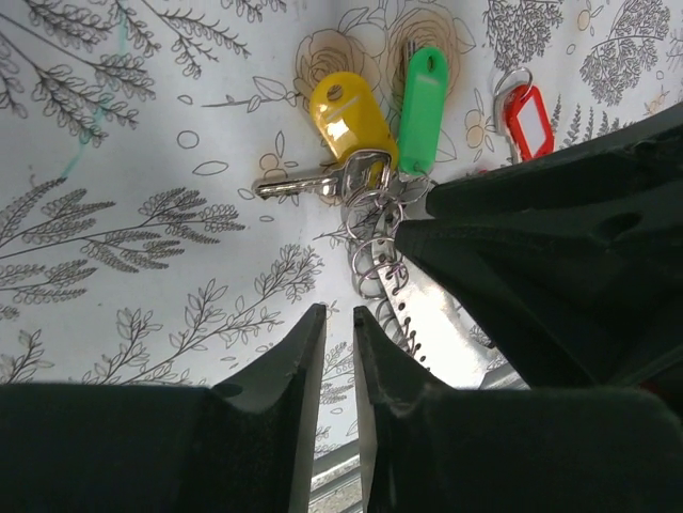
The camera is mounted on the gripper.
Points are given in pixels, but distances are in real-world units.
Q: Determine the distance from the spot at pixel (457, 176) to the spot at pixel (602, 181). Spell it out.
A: Eight centimetres.
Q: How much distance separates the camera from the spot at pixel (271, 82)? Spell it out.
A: Fourteen centimetres.
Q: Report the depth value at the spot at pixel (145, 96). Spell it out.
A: Twelve centimetres.
